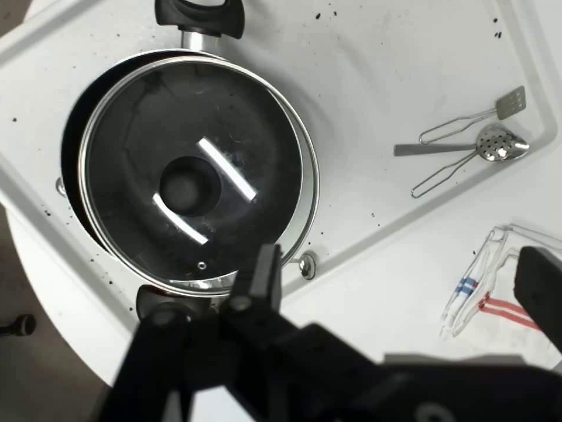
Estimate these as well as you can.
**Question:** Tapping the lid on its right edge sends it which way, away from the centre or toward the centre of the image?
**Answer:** away from the centre

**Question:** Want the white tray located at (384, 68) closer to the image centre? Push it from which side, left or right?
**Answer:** right

